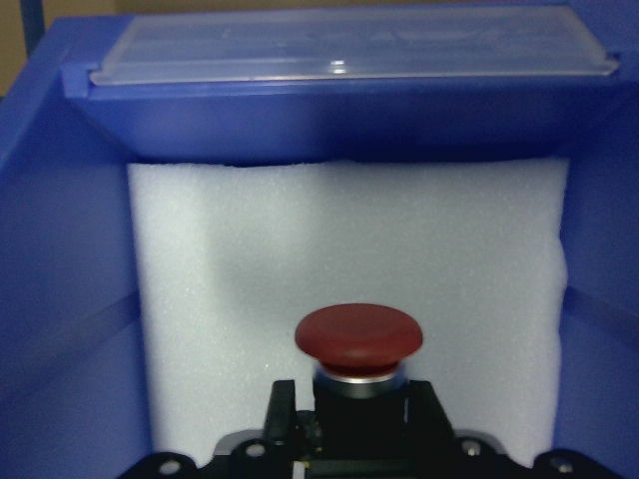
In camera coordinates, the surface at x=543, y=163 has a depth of 18.0 centimeters.
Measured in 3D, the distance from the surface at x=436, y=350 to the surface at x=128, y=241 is 13.3 centimeters.
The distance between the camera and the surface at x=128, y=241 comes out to 18.2 centimeters.
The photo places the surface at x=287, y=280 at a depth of 19.0 centimeters.
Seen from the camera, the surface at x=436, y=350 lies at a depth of 19.4 centimeters.
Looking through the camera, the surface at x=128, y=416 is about 18.4 centimeters away.
